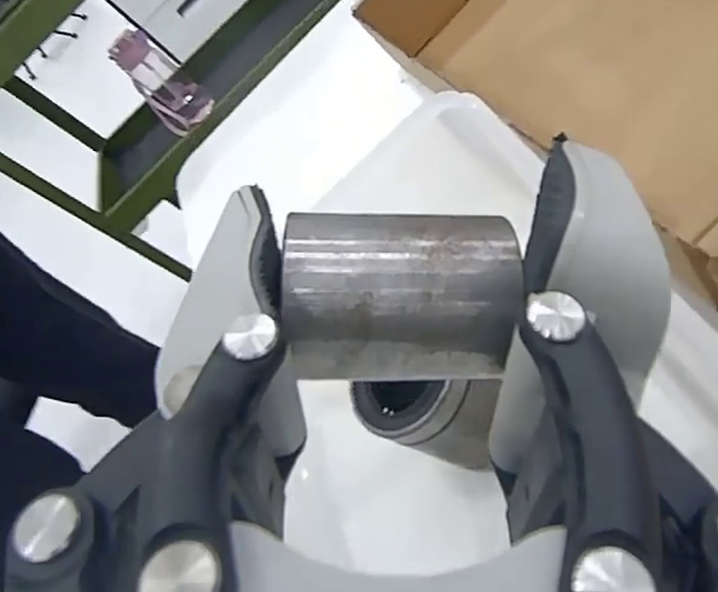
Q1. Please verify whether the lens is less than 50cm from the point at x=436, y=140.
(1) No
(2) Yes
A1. 2

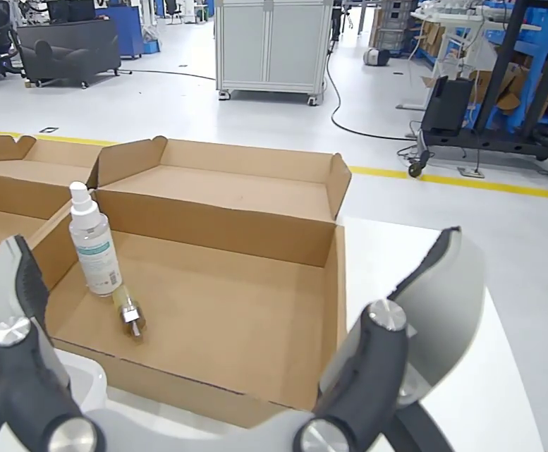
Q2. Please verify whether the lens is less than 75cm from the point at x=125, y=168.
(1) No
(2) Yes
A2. 2

